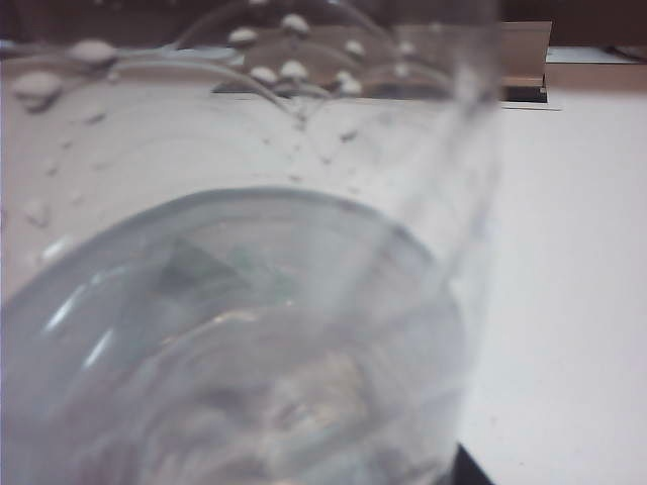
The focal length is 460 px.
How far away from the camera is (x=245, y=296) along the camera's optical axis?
273 millimetres

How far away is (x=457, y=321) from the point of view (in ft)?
0.754

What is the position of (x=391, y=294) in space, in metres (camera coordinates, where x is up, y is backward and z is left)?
(-0.031, -0.262, -0.036)

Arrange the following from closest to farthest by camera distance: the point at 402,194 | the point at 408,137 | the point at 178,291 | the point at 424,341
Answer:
the point at 424,341 < the point at 178,291 < the point at 402,194 < the point at 408,137

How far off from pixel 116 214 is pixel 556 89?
42.8 cm

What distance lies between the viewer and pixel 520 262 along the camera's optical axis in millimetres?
253

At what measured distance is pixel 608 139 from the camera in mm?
363

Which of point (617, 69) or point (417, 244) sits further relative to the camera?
point (617, 69)

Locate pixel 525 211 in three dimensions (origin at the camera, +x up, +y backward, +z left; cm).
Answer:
(1.9, -29.4, -12.5)

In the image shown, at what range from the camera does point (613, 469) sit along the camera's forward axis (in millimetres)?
159

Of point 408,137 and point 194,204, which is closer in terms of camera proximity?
point 194,204

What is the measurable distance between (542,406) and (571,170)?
0.687 feet

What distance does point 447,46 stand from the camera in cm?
50.0

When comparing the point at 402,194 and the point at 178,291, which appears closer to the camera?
the point at 178,291

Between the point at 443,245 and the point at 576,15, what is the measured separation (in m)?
0.344

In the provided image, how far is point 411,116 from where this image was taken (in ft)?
1.532

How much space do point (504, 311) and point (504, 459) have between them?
0.251 feet

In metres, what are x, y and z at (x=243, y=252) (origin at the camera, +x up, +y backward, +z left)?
(-0.007, -0.307, 0.058)

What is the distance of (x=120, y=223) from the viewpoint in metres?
0.345

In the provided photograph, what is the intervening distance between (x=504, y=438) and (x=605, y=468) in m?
0.033

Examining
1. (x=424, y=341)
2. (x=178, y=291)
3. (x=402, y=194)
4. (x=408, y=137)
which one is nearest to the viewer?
(x=424, y=341)

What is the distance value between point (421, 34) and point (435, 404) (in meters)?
0.425

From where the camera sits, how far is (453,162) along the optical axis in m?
0.387
